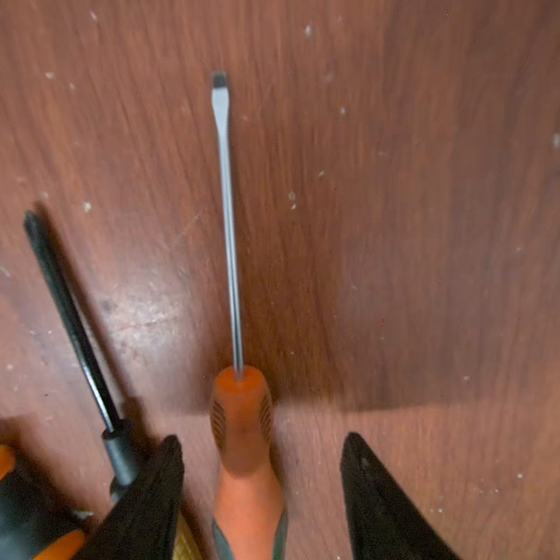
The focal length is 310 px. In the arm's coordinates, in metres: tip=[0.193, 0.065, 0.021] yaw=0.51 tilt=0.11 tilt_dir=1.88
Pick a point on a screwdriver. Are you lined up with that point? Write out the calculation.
Screwdriver: at (250, 512)
Going straight down, the gripper lands at: (269, 455)
Gap right in the image ≈ -0.006 m
Gap up in the image ≈ -0.016 m
Image right, in the arm's axes = (cos(yaw), sin(yaw)) = (cos(0.51), sin(0.51)) = (0.873, 0.488)
Image up, in the arm's axes = (-sin(yaw), cos(yaw)) = (-0.488, 0.873)
Move = gap right × image right + gap up × image up = -0.006 × (0.873, 0.488) + (-0.016) × (-0.488, 0.873) = (0.003, -0.017) m
Target = tip + move = (0.193, 0.065) + (0.003, -0.017) = (0.196, 0.048) m
Distance to move = √(0.003² + (-0.017)²) = 0.017 m
Lined up (within 0.02 m)? 0.017 < 0.02, so yes
